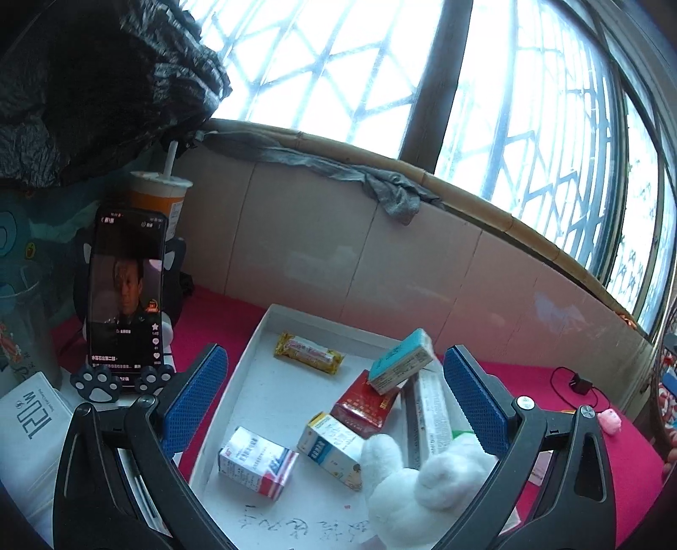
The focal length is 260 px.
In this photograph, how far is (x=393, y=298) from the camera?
43.1 centimetres

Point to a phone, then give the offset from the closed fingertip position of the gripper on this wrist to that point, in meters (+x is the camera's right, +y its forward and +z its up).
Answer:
(125, 296), offset (-0.175, 0.035, 0.019)

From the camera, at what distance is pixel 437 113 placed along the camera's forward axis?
0.45m

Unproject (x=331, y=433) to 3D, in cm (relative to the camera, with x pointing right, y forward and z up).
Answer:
(-0.3, 18.0, -12.2)

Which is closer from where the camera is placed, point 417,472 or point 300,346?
point 417,472

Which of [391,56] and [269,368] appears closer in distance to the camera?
[269,368]

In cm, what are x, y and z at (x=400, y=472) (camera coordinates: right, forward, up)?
(4.3, 13.1, -12.6)

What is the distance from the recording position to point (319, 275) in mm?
411

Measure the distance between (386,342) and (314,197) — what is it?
24.1 cm

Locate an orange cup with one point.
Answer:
(155,203)

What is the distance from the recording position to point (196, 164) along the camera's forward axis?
34.3cm

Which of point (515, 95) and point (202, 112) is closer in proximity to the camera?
point (202, 112)

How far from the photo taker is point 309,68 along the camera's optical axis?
49.2cm

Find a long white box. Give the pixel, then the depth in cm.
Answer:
(427, 406), 21.3 cm

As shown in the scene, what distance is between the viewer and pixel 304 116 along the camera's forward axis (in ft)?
1.74

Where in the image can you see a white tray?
(262, 339)

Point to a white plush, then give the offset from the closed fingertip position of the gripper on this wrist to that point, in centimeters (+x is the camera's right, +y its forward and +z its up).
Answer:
(423, 482), offset (5.0, -2.4, -8.0)

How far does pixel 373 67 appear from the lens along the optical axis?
0.50m

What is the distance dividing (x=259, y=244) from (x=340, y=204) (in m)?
0.14

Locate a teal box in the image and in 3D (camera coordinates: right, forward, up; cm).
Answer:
(400,360), at (6.7, 25.4, -8.5)

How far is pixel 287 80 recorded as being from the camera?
500 mm

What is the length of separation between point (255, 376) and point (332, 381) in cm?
9.4

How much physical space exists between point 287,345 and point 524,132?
88.1 cm
